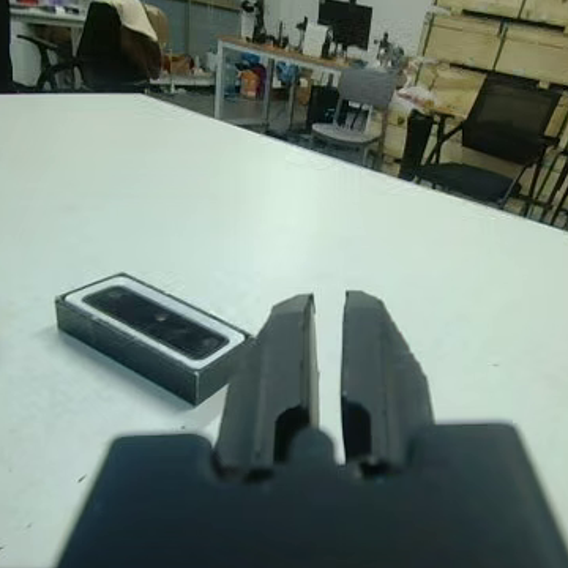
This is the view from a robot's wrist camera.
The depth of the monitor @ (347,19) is 146.4 inches.
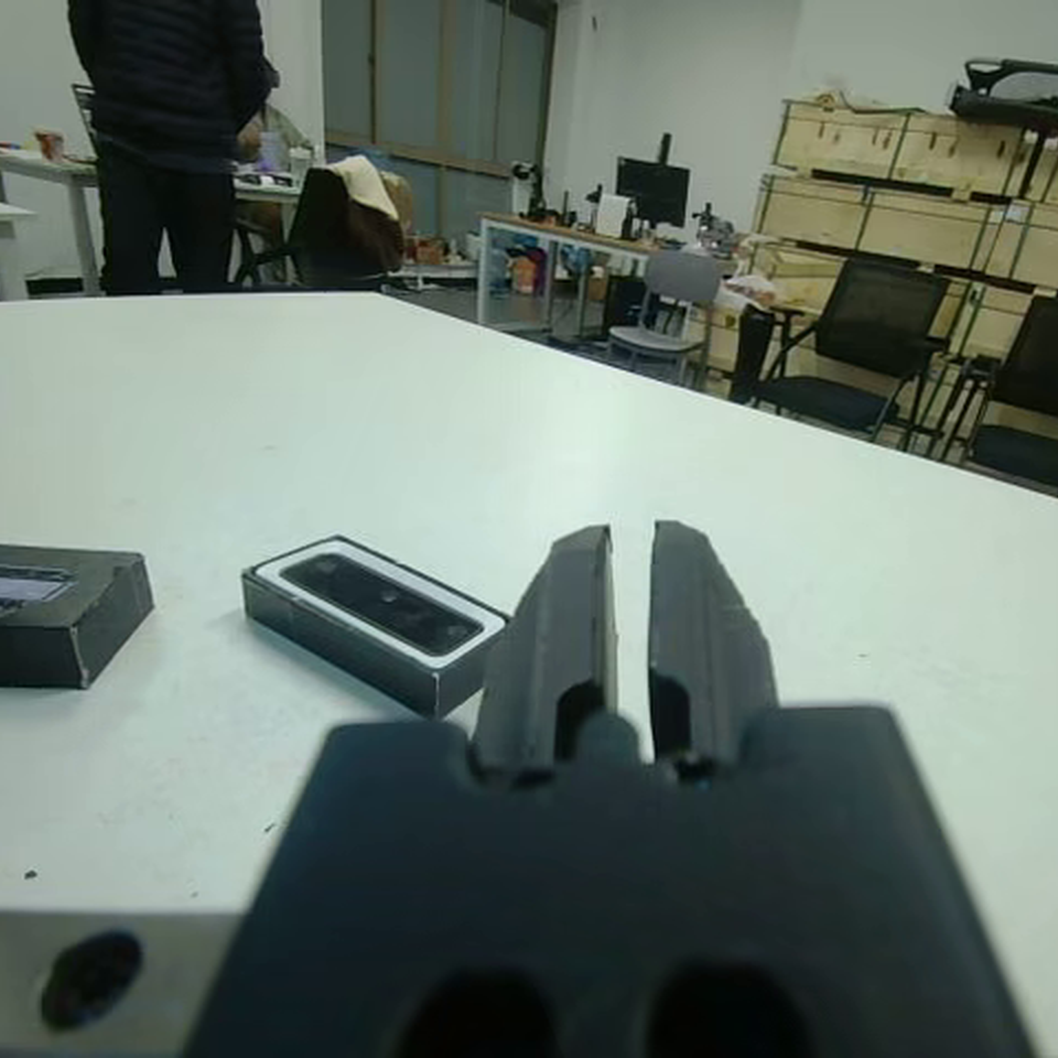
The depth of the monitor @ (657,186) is 151.6 inches.
